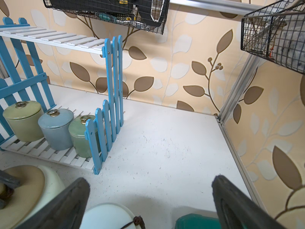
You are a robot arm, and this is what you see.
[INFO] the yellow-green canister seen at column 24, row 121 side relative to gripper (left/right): left
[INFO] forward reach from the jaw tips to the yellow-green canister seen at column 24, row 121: 0.230 metres
